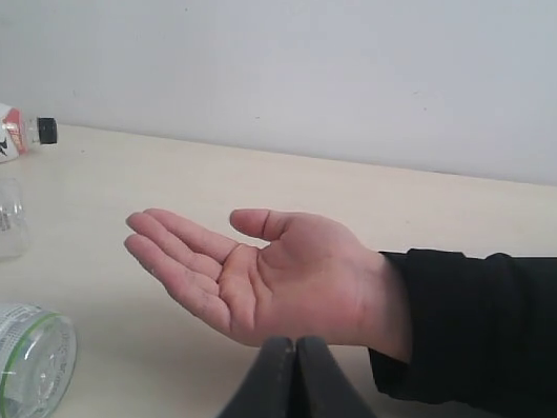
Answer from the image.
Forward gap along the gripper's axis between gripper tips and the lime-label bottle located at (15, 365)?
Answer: 12.8cm
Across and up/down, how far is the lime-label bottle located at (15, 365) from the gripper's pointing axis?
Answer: Left: 14.2cm / down: 8.5cm
